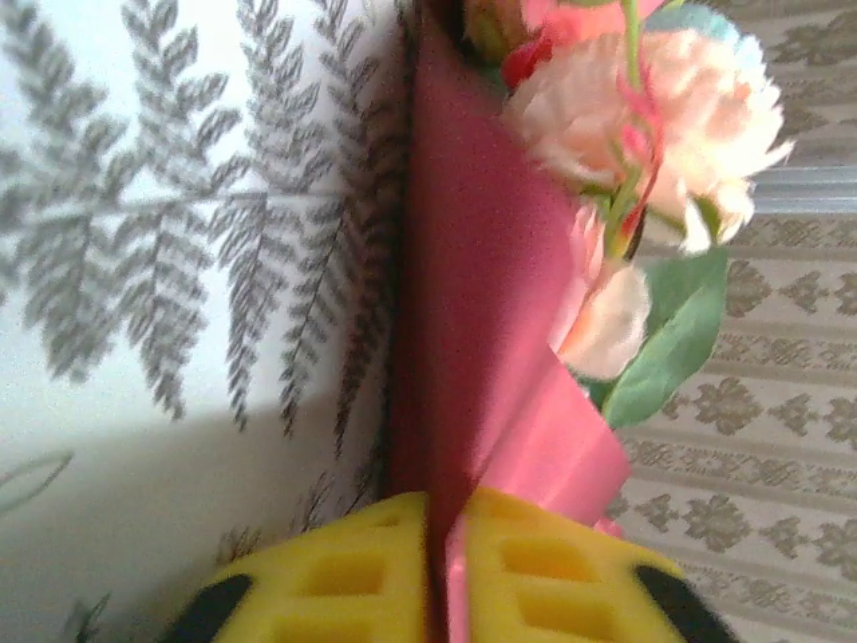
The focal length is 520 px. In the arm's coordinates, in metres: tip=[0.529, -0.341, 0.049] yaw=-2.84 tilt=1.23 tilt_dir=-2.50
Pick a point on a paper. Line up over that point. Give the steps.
Paper: pixel (469, 310)
Where the gripper would land: (330, 493)
Offset right in the picture ≈ -0.001 m
Offset up in the picture ≈ 0.037 m
Picture right, in the arm's axes = (cos(yaw), sin(yaw)) = (cos(-2.84), sin(-2.84)) = (-0.955, -0.297)
Picture up, in the arm's axes = (-sin(yaw), cos(yaw)) = (0.297, -0.955)
Move = offset right × picture right + offset up × picture up = -0.001 × (-0.955, -0.297) + 0.037 × (0.297, -0.955) = (0.012, -0.035) m
New position = tip + move = (0.529, -0.341) + (0.012, -0.035) = (0.541, -0.376) m
Length of the move = √(0.012² + (-0.035)²) = 0.037 m
Lined up to begin with (within 0.02 m)? 0.037 ≥ 0.02, so no
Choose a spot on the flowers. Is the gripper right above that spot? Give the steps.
Flowers: pixel (644, 109)
Where the gripper would land: (330, 493)
Offset right in the picture ≈ 0.044 m
Offset up in the picture ≈ 0.076 m
Picture right, in the arm's axes = (cos(yaw), sin(yaw)) = (cos(-2.84), sin(-2.84)) = (-0.955, -0.297)
Picture up, in the arm's axes = (-sin(yaw), cos(yaw)) = (0.297, -0.955)
Move = offset right × picture right + offset up × picture up = 0.044 × (-0.955, -0.297) + 0.076 × (0.297, -0.955) = (-0.019, -0.086) m
New position = tip + move = (0.529, -0.341) + (-0.019, -0.086) = (0.510, -0.427) m
Length of the move = √((-0.019)² + (-0.086)²) = 0.088 m
Lined up (within 0.02 m)? 0.088 ≥ 0.02, so no
